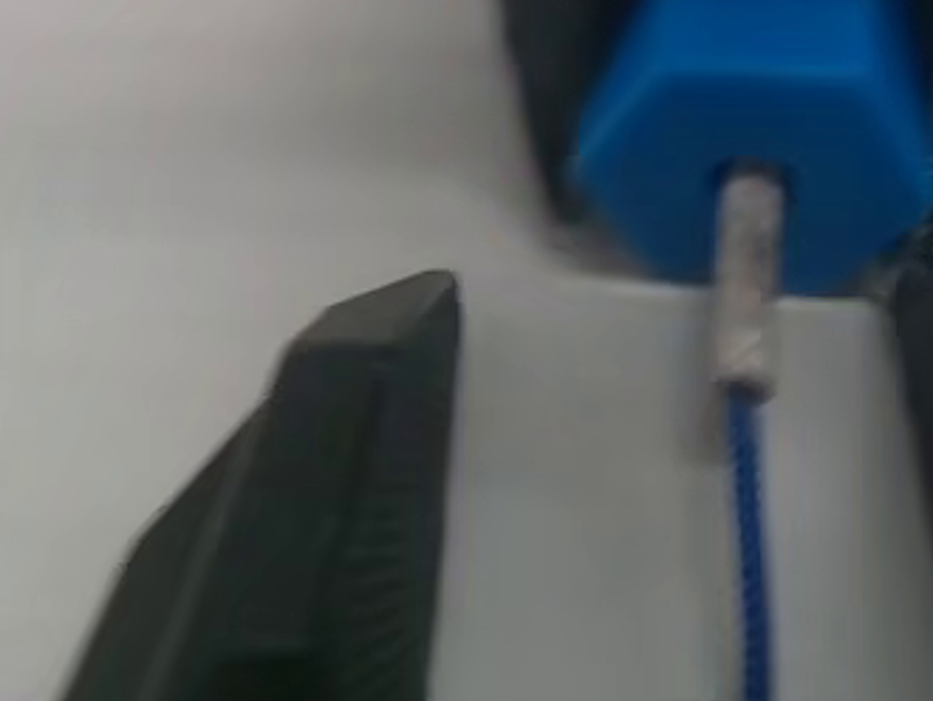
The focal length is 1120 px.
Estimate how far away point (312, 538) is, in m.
0.061
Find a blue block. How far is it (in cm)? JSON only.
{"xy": [764, 52], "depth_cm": 8.7}
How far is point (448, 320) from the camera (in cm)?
8.9
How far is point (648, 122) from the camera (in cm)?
9.1
